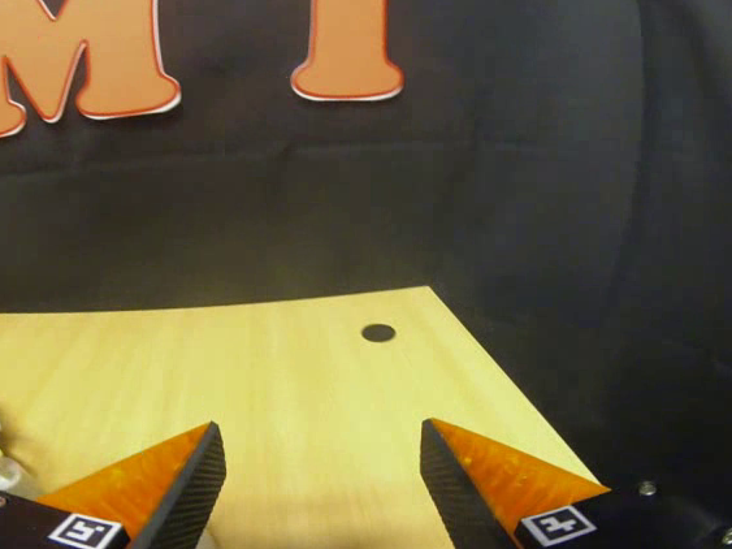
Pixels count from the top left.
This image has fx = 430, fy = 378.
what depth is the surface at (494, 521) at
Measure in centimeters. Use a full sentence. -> The z-distance from the camera to the surface at (494, 521) is 8.7 cm.
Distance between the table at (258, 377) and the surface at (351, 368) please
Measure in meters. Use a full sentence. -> The table at (258, 377) and the surface at (351, 368) sit about 0.134 m from each other.
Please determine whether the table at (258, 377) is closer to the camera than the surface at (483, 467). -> No
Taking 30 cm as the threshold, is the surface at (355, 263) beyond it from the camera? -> Yes
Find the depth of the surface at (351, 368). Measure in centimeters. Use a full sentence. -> The surface at (351, 368) sits 59.2 cm from the camera.
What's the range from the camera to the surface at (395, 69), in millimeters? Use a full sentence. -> Measured from the camera, the surface at (395, 69) is 573 mm away.
